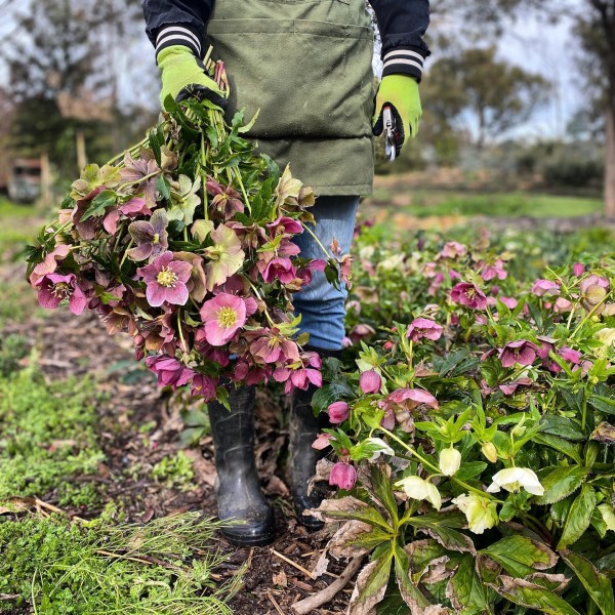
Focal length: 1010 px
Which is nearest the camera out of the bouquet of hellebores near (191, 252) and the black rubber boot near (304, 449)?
The bouquet of hellebores
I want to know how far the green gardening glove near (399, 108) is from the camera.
2.0 m
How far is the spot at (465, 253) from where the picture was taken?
2.4 m
